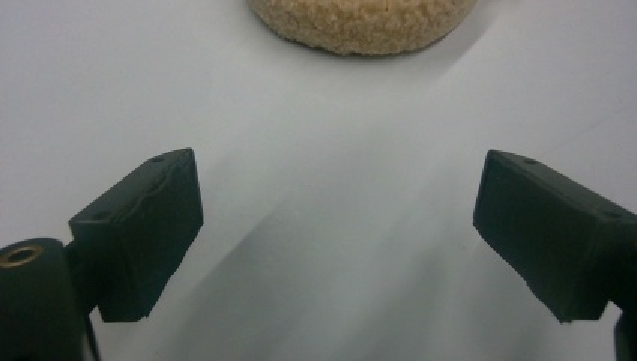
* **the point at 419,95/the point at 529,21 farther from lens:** point at 529,21
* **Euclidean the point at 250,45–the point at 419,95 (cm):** 8.7
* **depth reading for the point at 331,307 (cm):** 10.1
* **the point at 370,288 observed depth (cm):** 10.4
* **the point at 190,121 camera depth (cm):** 13.7
